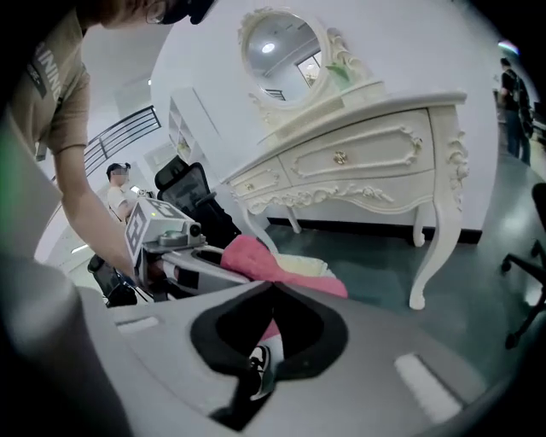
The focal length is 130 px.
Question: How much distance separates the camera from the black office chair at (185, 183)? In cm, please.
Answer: 97.9

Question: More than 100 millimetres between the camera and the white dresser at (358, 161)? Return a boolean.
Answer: True

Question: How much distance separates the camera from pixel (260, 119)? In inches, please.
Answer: 31.0

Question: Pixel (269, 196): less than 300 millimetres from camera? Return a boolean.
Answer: False

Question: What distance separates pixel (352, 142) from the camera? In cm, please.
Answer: 22.8

